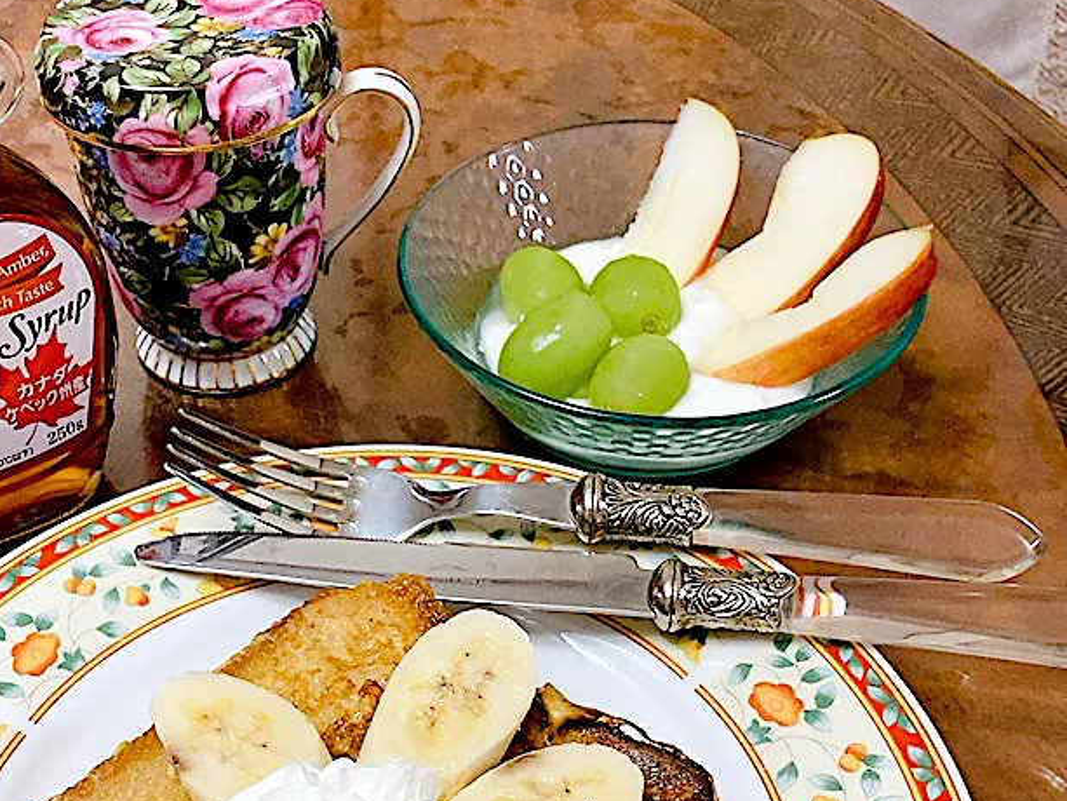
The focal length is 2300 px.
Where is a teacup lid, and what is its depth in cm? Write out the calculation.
Location: (185, 54)
Edges: (35, 61), (338, 47)
Apparent size = sqrt((338 - 35)**2 + (61 - 47)**2) = 303 px
True size ~ 7.0 cm
Distance from the camera = focal length * true size / apparent size = 2300 * 7.0 / 303 = 53.1 cm
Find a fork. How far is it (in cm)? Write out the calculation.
Location: (604, 507)
Edges: (166, 465), (1036, 549)
Apparent size = sqrt((1036 - 166)**2 + (549 - 465)**2) = 874 px
True size ~ 20.7 cm
Distance from the camera = focal length * true size / apparent size = 2300 * 20.7 / 874 = 54.5 cm
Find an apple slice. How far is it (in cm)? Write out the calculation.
Location: (829, 314)
Edges: (714, 376), (933, 251)
Apparent size = sqrt((933 - 714)**2 + (376 - 251)**2) = 252 px
True size ~ 6.1 cm
Distance from the camera = focal length * true size / apparent size = 2300 * 6.1 / 252 = 55.7 cm
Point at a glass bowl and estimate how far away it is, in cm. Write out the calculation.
Location: (571, 213)
Edges: (425, 197), (827, 406)
Apparent size = sqrt((827 - 425)**2 + (406 - 197)**2) = 453 px
True size ~ 11.8 cm
Distance from the camera = focal length * true size / apparent size = 2300 * 11.8 / 453 = 59.9 cm
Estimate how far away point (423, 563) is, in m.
0.54
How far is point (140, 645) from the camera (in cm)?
53.0
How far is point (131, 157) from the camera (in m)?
0.53
